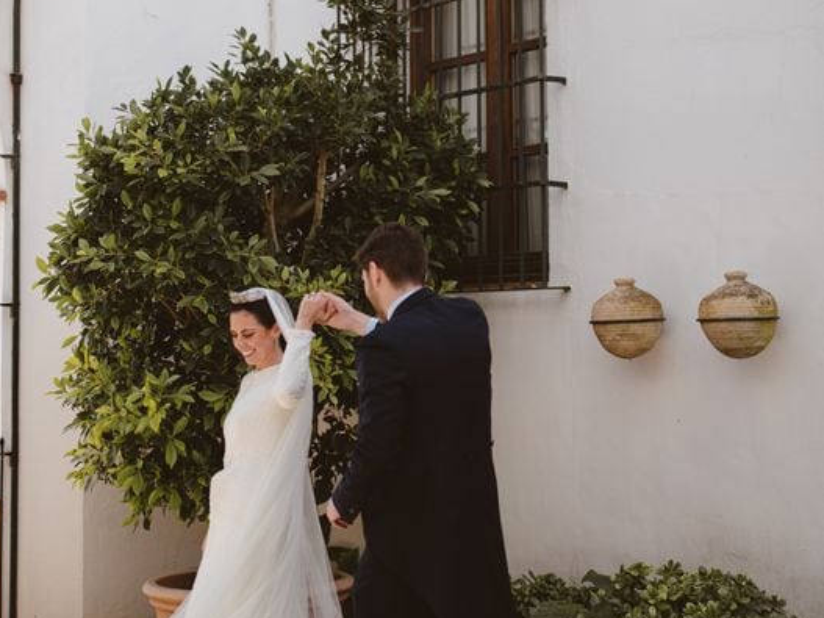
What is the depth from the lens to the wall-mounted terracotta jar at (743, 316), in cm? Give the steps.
Opposite edges: (712, 290), (768, 347)
True size across the line of sight ≈ 26.7 cm
Apparent size = √((768 − 712)² + (347 − 290)²) = 80 px
Focal length ≈ 1470 px
Distance = focal length × true size ÷ apparent size = 1470 × 26.7 ÷ 80 = 490.6 cm
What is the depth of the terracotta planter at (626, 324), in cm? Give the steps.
Opposite edges: (600, 296), (655, 347)
True size across the line of sight ≈ 27.1 cm
Apparent size = √((655 − 600)² + (347 − 296)²) = 75 px
Distance = focal length × true size ÷ apparent size = 1470 × 27.1 ÷ 75 = 531.2 cm
